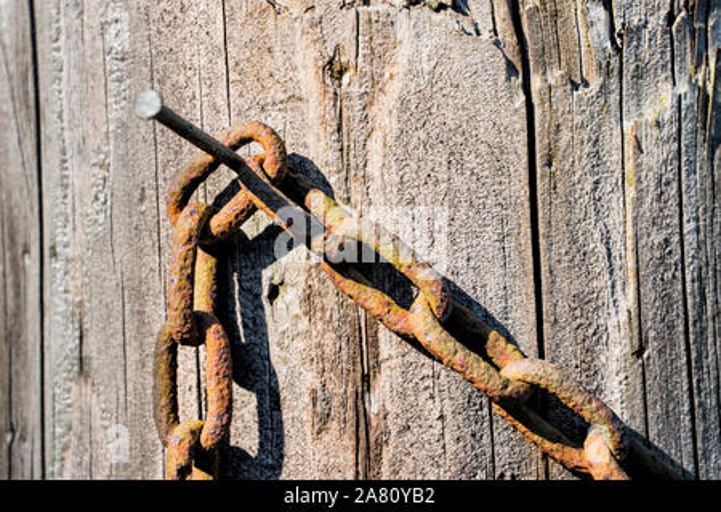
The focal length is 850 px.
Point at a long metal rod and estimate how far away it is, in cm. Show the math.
Pixel: (233, 160)
Edges: (140, 95), (321, 232)
Apparent size = sqrt((321 - 140)^2 + (232 - 95)^2) = 227 px
Physical size ≈ 6.8 cm
Depth = focal length * physical size / apparent size = 850 * 6.8 / 227 = 25.5 cm
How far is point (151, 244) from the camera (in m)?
0.301
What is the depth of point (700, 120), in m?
0.279
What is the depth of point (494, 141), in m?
0.273
